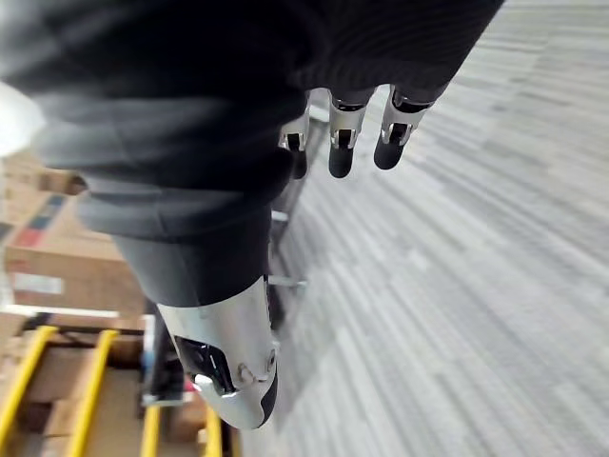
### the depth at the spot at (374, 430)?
Depth: 1.045 m.

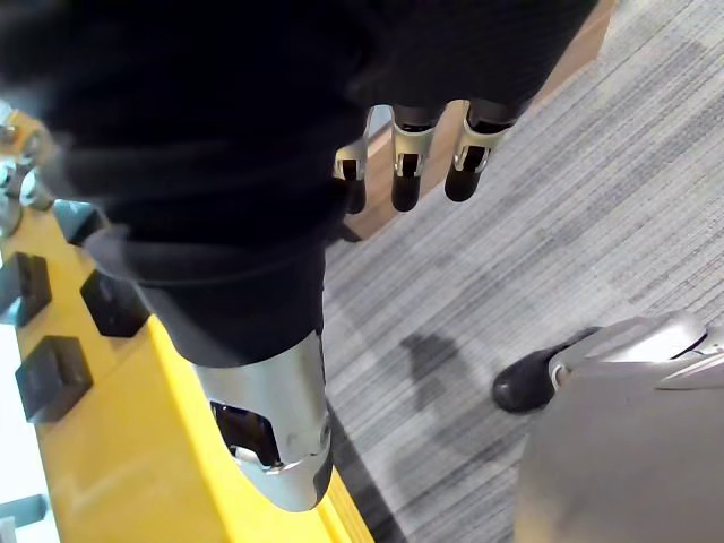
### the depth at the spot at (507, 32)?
Depth: 0.057 m.

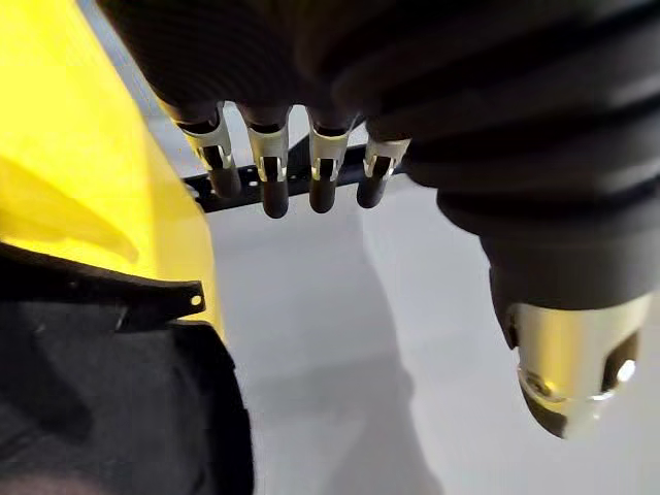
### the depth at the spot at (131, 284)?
Depth: 0.108 m.

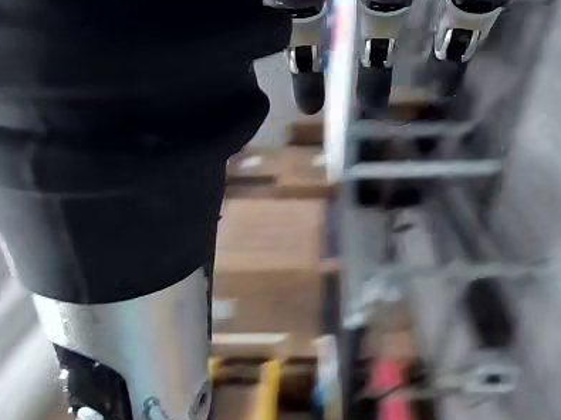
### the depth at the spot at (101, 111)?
Depth: 0.052 m.

